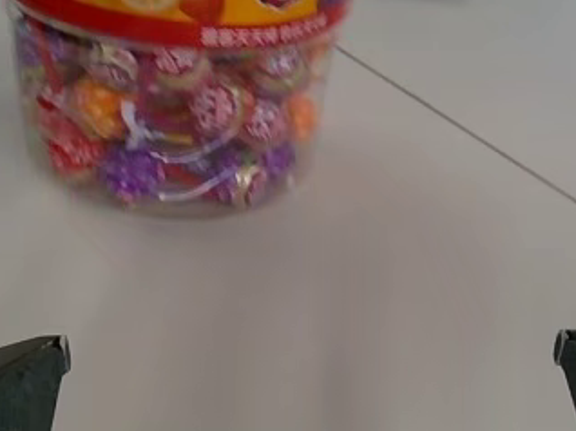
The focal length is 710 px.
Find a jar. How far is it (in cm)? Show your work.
Location: (176, 40)
Edge pixels: (15, 44), (332, 44)
Apparent size = 332 - 15 = 317 px
True size: about 11.2 cm
Depth = focal length * true size / apparent size = 710 * 11.2 / 317 = 25.1 cm
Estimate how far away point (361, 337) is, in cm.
23.8
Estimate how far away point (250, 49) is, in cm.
23.5
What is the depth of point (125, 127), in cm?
24.9
